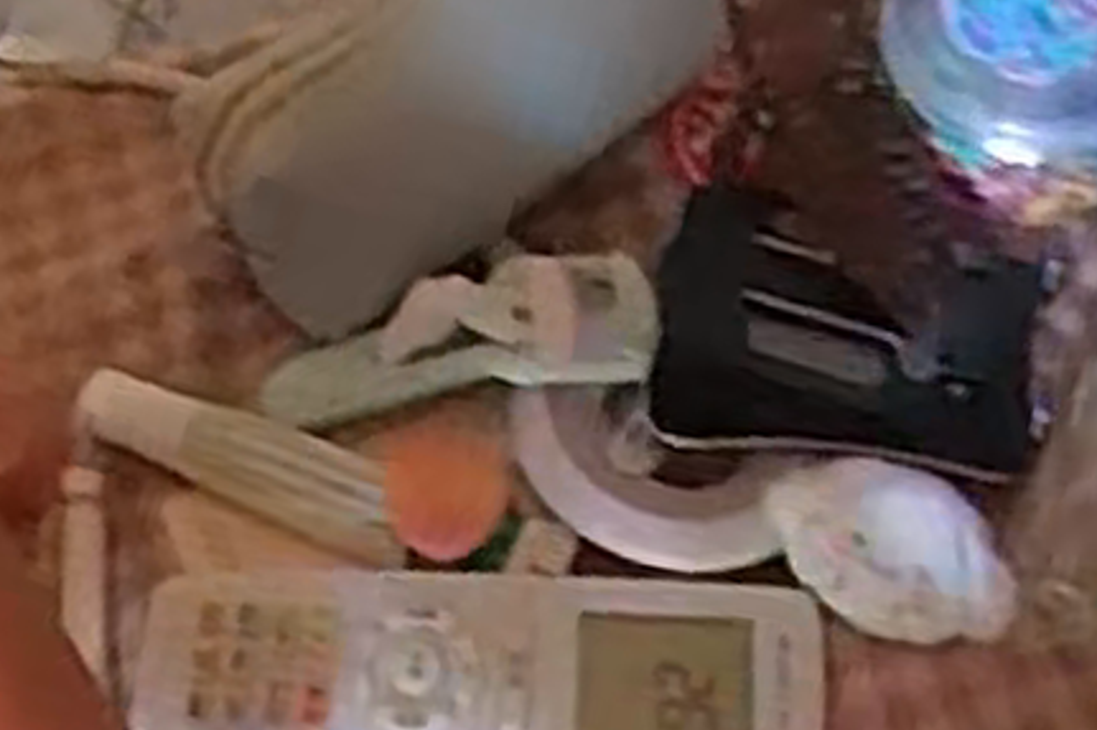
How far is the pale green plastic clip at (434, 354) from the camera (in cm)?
50.9
